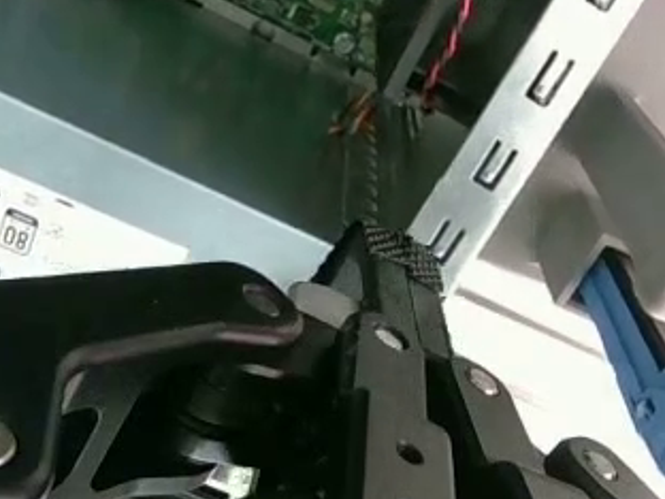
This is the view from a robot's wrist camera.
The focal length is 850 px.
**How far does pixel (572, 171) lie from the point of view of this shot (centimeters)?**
37.0

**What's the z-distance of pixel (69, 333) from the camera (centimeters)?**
8.9

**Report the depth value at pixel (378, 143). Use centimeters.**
29.4

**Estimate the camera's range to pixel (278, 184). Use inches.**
9.2

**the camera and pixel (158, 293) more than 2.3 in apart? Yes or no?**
Yes

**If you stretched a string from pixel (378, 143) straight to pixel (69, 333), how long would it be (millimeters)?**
215

